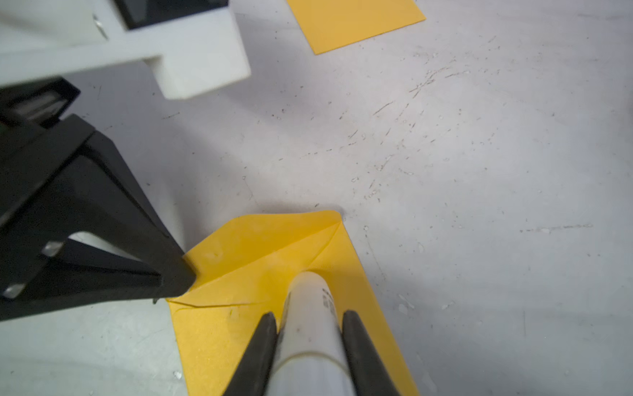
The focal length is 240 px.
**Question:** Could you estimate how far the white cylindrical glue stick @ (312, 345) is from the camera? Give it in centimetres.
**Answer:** It's 7.2 cm away.

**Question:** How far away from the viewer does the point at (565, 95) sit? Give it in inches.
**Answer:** Its depth is about 8.2 in.

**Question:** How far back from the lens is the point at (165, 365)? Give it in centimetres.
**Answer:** About 12.9 cm.

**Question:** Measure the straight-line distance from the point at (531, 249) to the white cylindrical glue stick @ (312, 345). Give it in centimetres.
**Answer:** ~17.3 cm

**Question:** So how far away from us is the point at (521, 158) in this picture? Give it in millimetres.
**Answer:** Depth: 187 mm.

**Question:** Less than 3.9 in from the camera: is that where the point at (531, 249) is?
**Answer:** Nope.

